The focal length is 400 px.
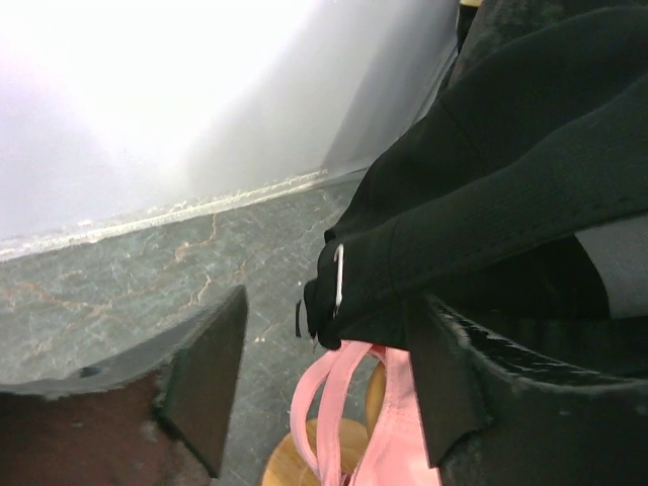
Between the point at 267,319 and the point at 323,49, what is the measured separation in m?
0.354

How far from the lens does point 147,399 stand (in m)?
0.067

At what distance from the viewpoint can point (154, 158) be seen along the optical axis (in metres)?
0.464

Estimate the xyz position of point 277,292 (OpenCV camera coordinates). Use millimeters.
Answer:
(-70, 67, 532)

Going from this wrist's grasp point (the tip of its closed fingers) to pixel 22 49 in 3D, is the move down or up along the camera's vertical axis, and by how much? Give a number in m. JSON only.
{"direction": "up", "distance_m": 0.174}

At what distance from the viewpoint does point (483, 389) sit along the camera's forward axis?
0.073m

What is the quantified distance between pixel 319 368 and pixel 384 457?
0.066 m

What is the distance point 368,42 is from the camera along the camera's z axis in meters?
0.550

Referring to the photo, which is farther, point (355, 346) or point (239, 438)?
point (239, 438)

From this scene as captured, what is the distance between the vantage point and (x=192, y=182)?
1.741 ft

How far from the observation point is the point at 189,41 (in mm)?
390

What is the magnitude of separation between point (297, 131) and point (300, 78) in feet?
0.296

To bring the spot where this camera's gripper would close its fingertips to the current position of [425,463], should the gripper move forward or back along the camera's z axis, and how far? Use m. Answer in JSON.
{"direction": "forward", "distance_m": 0.053}

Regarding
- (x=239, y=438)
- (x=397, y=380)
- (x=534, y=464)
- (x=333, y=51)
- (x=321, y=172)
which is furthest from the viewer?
(x=321, y=172)

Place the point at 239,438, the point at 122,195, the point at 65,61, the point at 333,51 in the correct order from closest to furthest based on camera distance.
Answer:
the point at 65,61, the point at 239,438, the point at 122,195, the point at 333,51

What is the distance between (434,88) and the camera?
74.5 centimetres

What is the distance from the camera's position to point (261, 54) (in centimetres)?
45.4

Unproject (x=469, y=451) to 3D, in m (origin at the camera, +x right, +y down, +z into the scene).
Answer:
(0.029, 0.043, 0.081)

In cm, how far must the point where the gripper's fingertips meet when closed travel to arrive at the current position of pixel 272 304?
37.8

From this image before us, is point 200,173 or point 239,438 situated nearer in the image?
point 239,438

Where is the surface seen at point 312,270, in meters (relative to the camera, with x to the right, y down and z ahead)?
(-0.026, 0.042, 0.579)

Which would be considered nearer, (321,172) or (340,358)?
(340,358)

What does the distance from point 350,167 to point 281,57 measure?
330mm

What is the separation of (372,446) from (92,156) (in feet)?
1.297

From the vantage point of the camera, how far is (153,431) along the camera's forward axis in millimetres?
69

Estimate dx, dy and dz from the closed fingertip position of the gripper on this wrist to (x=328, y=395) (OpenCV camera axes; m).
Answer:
(0.001, 0.072, 0.087)

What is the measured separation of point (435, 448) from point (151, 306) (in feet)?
1.380
